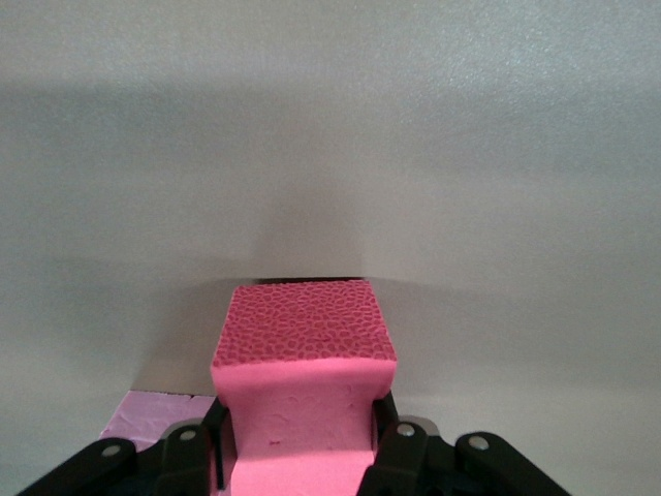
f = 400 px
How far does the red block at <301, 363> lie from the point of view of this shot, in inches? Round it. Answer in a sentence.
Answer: Looking through the camera, the red block at <301, 363> is about 5 inches away.
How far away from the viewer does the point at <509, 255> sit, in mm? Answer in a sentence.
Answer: From where the picture was taken, the point at <509, 255> is about 182 millimeters away.
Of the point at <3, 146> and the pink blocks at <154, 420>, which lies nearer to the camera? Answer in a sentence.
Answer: Looking at the point at <3, 146> and the pink blocks at <154, 420>, the camera sits closer to the point at <3, 146>.
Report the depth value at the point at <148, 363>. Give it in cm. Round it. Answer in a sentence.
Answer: From the lens, the point at <148, 363> is about 21 centimeters away.
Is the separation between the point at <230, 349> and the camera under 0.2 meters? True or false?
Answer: True
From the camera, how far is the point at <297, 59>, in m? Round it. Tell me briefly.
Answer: The depth of the point at <297, 59> is 0.15 meters.
